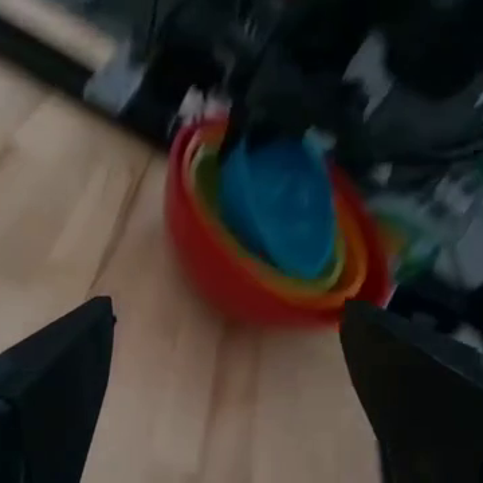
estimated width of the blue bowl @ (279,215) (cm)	10.9
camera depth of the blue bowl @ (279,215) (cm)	39.2
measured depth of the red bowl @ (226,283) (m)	0.364
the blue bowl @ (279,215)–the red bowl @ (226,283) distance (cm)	8.3
